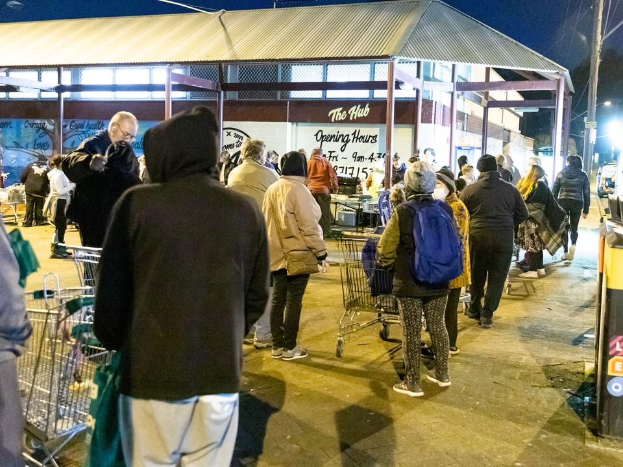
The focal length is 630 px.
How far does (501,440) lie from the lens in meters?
4.56

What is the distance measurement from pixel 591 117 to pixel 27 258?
73.1ft

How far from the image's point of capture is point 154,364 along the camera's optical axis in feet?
7.89

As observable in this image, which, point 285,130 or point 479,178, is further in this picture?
point 285,130

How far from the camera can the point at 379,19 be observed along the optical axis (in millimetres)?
17095

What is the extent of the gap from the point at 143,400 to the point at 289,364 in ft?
12.5

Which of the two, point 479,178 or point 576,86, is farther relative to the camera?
point 576,86

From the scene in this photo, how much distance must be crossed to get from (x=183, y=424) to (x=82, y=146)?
10.1ft

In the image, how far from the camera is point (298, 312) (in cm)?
618

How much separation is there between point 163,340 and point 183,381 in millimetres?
173

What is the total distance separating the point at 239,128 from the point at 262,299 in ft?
65.9

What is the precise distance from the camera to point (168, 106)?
55.8ft

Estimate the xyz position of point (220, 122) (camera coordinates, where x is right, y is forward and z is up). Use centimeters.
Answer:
(-278, 1938, 338)

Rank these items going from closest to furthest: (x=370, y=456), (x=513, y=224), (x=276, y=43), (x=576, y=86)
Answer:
(x=370, y=456)
(x=513, y=224)
(x=276, y=43)
(x=576, y=86)

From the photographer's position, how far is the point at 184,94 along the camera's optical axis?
23164 mm

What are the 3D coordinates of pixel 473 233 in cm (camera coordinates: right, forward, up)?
(188, 736, 0)

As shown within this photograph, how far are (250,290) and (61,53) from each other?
63.8ft

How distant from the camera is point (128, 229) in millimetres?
2443

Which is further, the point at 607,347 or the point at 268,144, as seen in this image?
the point at 268,144

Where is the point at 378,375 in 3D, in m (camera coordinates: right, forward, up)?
(0.62, 5.92, -1.33)

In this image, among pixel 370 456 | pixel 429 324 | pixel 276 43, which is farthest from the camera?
pixel 276 43

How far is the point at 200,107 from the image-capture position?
2.72 m

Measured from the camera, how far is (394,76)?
14.5 meters
